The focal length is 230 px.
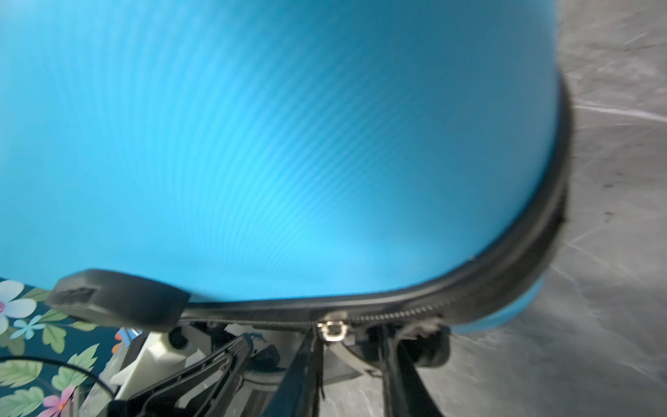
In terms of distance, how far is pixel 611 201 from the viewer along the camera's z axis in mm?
136

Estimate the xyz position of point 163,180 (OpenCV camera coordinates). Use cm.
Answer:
(-3.6, -0.4, 4.6)

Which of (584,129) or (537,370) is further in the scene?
(584,129)

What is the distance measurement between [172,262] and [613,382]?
183 millimetres

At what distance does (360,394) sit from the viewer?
0.530 feet

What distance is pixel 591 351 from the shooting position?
11.2 centimetres

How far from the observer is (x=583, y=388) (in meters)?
0.108

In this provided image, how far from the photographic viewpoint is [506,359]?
0.128 metres

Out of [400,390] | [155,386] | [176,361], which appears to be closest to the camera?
[400,390]

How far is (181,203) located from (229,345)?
15.6 cm

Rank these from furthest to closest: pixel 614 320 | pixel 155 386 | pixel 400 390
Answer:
pixel 155 386 → pixel 614 320 → pixel 400 390

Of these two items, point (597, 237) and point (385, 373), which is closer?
point (385, 373)

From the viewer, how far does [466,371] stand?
0.445ft

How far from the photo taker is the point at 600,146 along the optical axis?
0.503 feet

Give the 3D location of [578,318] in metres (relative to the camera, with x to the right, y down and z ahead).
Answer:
(0.119, 0.057, 0.120)

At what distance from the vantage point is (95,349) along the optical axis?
494mm

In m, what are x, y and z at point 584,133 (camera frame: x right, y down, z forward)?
(0.165, -0.045, 0.162)

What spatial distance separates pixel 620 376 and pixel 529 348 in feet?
0.106

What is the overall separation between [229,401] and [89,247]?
0.132m

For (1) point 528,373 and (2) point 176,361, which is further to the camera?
(2) point 176,361

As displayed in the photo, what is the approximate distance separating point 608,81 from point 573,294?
15.4 centimetres

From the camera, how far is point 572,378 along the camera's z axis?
112 millimetres

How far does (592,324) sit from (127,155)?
191 mm
